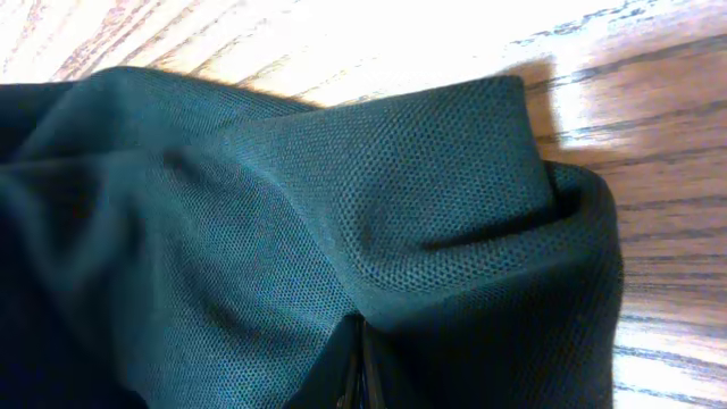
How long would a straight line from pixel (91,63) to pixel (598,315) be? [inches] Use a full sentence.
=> As the crow flies, pixel (91,63) to pixel (598,315) is 7.1 inches.
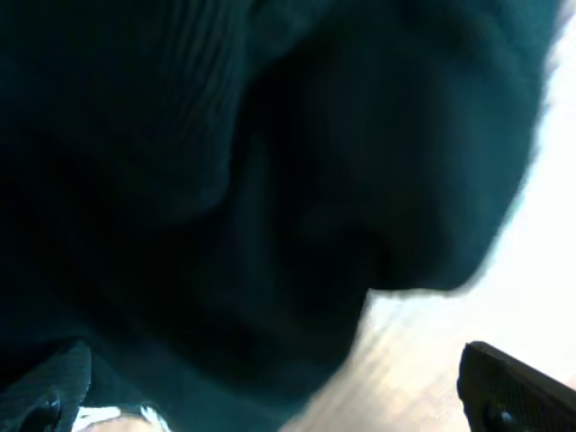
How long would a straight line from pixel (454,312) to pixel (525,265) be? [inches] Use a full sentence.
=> As the crow flies, pixel (454,312) to pixel (525,265) is 1.4 inches.
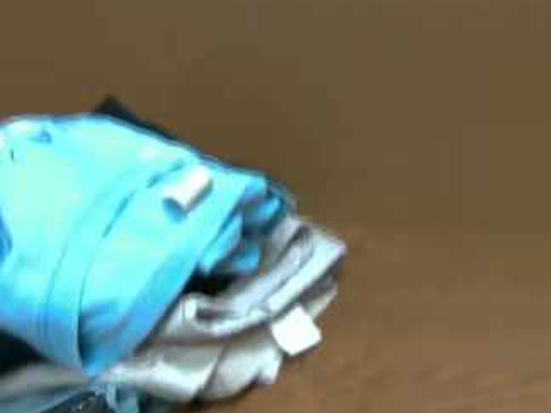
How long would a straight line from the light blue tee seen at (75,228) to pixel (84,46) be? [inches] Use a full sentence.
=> As the crow flies, the light blue tee seen at (75,228) to pixel (84,46) is 12.4 inches.
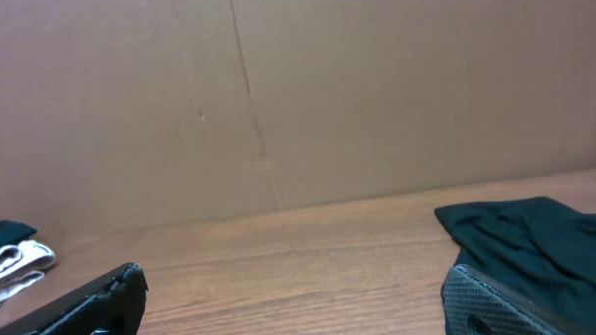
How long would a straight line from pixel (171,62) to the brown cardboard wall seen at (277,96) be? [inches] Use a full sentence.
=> As the crow flies, pixel (171,62) to the brown cardboard wall seen at (277,96) is 7.8 inches.
